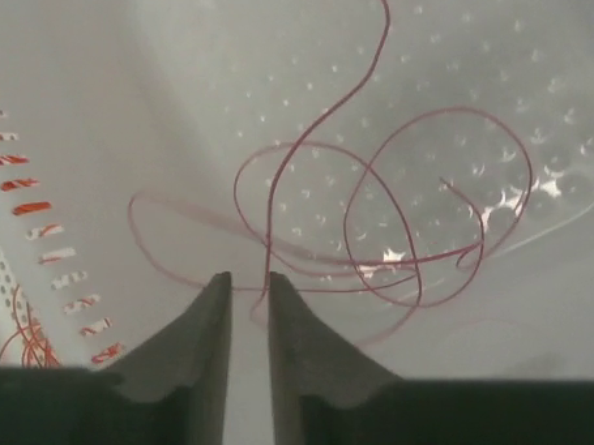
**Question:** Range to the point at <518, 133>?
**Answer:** Roughly 27.4 centimetres from the viewpoint.

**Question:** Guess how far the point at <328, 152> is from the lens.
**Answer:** Around 30.6 centimetres.

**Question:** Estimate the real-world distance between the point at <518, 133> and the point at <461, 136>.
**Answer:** Estimated: 2.8 centimetres.

